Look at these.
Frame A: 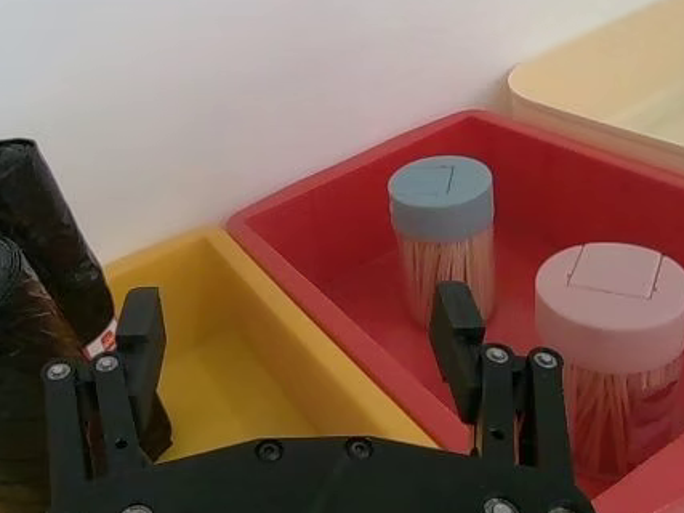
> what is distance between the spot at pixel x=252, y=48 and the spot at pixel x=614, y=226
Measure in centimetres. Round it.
21 centimetres
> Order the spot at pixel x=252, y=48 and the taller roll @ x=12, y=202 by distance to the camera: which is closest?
The taller roll @ x=12, y=202
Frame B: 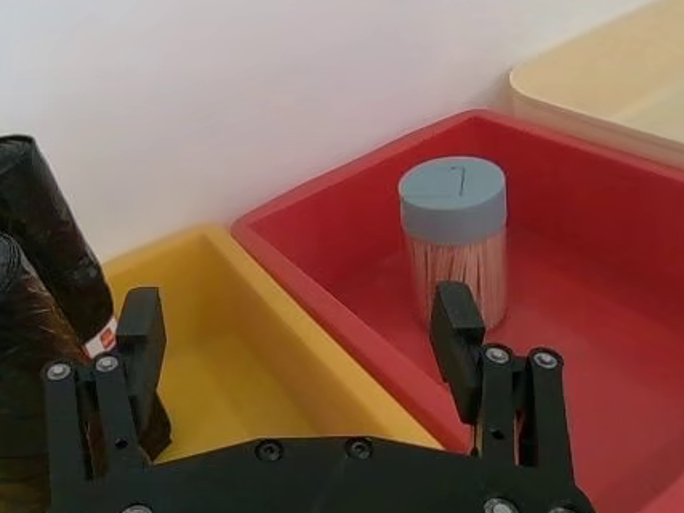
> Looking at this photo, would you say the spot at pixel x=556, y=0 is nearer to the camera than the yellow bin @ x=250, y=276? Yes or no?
No
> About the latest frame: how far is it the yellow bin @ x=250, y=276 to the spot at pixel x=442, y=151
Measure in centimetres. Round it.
16 centimetres
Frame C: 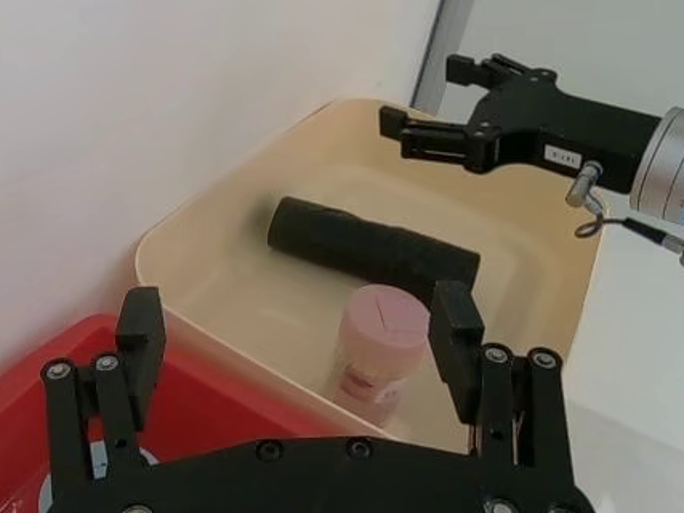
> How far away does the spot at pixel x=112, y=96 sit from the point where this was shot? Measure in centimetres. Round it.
30 centimetres
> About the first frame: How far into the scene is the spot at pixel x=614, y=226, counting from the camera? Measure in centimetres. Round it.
34 centimetres
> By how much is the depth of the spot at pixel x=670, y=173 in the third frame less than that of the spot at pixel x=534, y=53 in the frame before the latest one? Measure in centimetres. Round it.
15 centimetres
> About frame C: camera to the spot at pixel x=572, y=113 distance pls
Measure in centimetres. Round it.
35 centimetres
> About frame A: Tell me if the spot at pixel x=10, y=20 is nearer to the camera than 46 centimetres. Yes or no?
Yes
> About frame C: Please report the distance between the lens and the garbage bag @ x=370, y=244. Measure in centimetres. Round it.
51 centimetres
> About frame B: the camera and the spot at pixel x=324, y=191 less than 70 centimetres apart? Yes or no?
Yes
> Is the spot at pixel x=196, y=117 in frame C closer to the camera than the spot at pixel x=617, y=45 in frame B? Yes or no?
Yes
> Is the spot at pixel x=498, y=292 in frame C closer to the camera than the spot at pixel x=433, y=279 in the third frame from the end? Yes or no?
No
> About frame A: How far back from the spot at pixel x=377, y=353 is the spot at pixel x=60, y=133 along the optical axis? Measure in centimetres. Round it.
4 centimetres
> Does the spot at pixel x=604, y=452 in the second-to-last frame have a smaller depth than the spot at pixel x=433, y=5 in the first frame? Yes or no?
Yes
